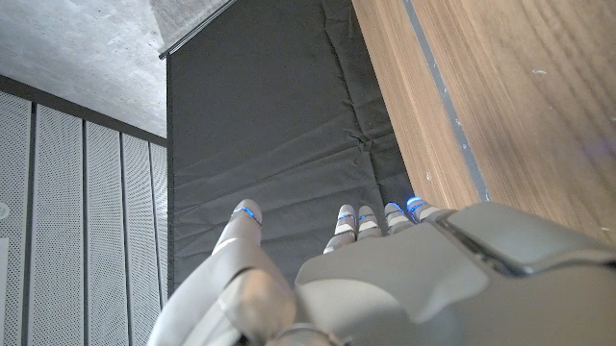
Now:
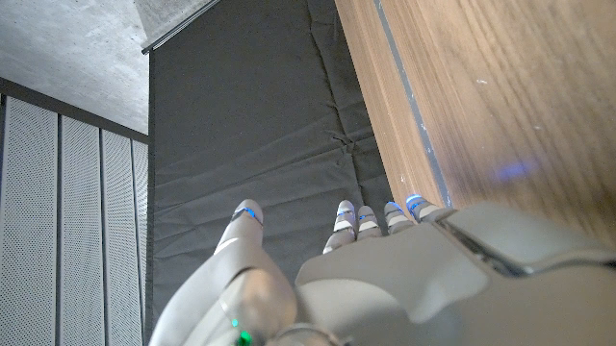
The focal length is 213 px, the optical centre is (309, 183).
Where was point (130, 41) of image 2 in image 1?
[148, 47]
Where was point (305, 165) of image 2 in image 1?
[322, 164]
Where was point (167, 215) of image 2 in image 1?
[187, 215]
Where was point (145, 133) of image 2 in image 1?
[163, 135]
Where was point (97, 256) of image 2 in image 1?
[120, 255]
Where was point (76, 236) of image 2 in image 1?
[101, 237]
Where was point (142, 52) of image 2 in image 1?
[160, 57]
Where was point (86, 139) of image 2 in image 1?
[108, 143]
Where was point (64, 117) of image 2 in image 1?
[88, 123]
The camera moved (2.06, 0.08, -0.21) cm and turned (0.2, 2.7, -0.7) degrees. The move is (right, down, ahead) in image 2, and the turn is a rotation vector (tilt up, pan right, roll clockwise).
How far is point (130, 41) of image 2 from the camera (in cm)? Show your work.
Same point in image 1: (148, 47)
Lens distortion: small, but non-square pixels can throw off triangulation
Estimated depth ≈ 100.5 cm
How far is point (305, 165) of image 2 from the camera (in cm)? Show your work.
Same point in image 1: (322, 164)
Lens distortion: small
Without the rotation = (322, 164) rotated by (-0.2, -2.7, 0.7) degrees = (312, 165)
Disparity in x = 312 - 305 = 7 px, too small to triangulate
Estimated depth ≈ 64.8 cm
